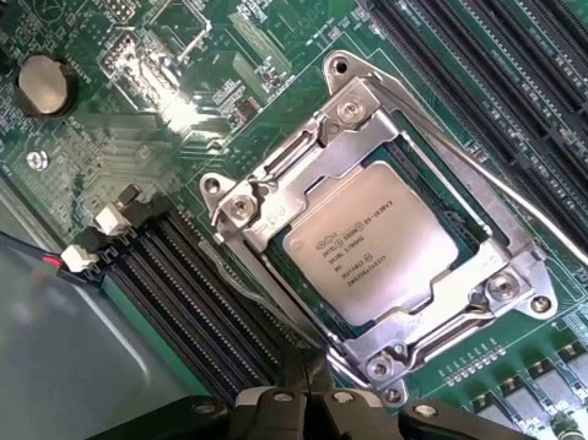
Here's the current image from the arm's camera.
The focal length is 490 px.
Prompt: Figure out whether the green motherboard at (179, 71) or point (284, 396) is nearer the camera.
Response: The nearer one is point (284, 396).

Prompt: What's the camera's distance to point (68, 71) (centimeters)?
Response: 16cm, roughly.

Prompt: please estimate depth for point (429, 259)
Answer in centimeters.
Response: I'd say 15cm.

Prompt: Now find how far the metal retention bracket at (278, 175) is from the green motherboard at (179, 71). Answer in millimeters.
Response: My estimate is 49mm.

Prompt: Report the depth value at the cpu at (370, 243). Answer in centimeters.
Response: It's roughly 15cm from the lens.

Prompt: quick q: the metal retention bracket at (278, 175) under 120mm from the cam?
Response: no

